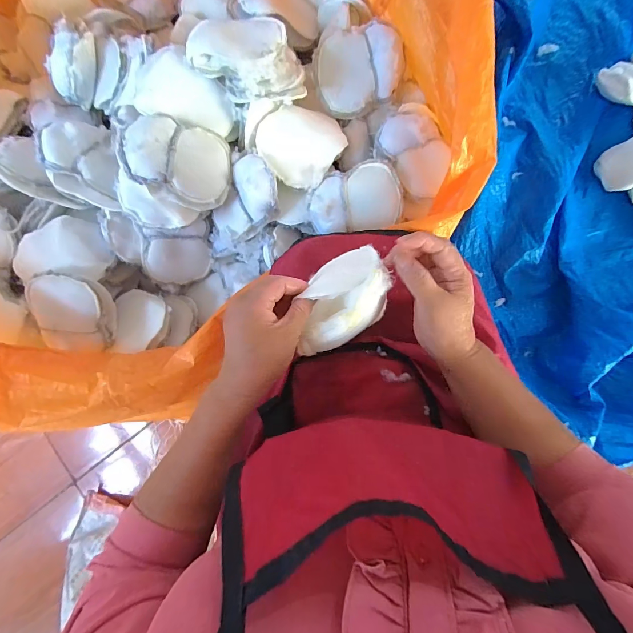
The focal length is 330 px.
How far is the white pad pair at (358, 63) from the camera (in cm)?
64.0
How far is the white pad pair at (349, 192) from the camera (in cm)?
62.5
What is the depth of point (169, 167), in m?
0.556
